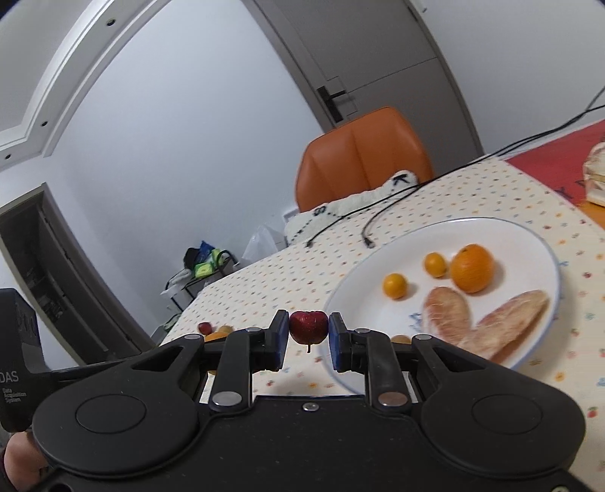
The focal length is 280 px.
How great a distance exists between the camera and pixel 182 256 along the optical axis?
2114mm

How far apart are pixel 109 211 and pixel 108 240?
31.7 cm

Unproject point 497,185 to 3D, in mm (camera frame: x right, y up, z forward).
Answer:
(277, 96, 347)

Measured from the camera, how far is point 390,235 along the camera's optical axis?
40.0 centimetres

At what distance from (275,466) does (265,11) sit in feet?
6.275

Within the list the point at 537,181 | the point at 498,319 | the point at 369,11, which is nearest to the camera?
the point at 498,319

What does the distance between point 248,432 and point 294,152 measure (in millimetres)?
1734

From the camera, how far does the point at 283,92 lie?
1491 millimetres

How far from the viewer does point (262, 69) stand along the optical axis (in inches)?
56.51

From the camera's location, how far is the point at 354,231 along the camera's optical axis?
0.484m

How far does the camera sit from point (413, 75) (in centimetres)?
133.1

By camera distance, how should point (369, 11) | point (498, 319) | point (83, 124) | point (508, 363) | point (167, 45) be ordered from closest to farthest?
point (508, 363) → point (498, 319) → point (369, 11) → point (167, 45) → point (83, 124)

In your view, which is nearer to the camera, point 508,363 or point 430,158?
point 508,363

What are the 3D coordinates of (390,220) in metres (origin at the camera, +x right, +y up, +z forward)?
(0.128, 0.048, 0.441)

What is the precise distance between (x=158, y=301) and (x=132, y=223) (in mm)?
801

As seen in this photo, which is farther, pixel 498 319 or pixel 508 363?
pixel 498 319

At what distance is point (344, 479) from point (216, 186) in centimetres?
195.4

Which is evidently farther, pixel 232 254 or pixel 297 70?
pixel 232 254

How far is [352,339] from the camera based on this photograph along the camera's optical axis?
0.104 metres

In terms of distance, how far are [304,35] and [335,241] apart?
4.848 ft

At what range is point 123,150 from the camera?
175.2 cm

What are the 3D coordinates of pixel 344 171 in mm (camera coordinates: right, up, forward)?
(109, 256, 894)

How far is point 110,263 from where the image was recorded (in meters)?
2.284
